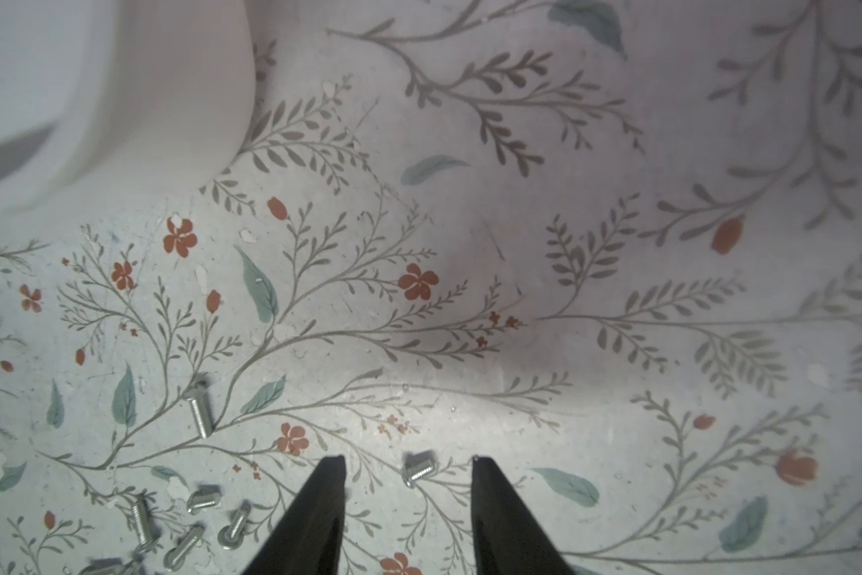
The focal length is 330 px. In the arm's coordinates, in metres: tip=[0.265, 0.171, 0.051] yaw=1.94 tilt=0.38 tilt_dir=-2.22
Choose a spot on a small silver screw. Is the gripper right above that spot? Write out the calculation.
Small silver screw: at (230, 534)
Spot straight below the gripper: (428, 407)
Offset right in the picture ≈ -0.092 m
Offset up in the picture ≈ -0.065 m
Picture right, in the arm's axes = (cos(yaw), sin(yaw)) = (cos(1.94), sin(1.94)) = (-0.361, 0.933)
Picture up, in the arm's axes = (-sin(yaw), cos(yaw)) = (-0.933, -0.361)
Move = offset right × picture right + offset up × picture up = -0.092 × (-0.361, 0.933) + (-0.065) × (-0.933, -0.361) = (0.094, -0.062) m
Target = tip + move = (0.265, 0.171) + (0.094, -0.062) = (0.359, 0.109) m
Length of the move = √(0.094² + (-0.062)²) = 0.113 m
Lined up (within 0.02 m)? 0.113 ≥ 0.02, so no
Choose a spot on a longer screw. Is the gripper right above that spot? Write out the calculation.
Longer screw: at (139, 507)
Spot straight below the gripper: (428, 407)
Offset right in the picture ≈ -0.146 m
Offset up in the picture ≈ -0.064 m
Picture right, in the arm's axes = (cos(yaw), sin(yaw)) = (cos(1.94), sin(1.94)) = (-0.361, 0.933)
Picture up, in the arm's axes = (-sin(yaw), cos(yaw)) = (-0.933, -0.361)
Move = offset right × picture right + offset up × picture up = -0.146 × (-0.361, 0.933) + (-0.064) × (-0.933, -0.361) = (0.112, -0.113) m
Target = tip + move = (0.265, 0.171) + (0.112, -0.113) = (0.377, 0.058) m
Length of the move = √(0.112² + (-0.113)²) = 0.159 m
Lined up (within 0.02 m)? 0.159 ≥ 0.02, so no
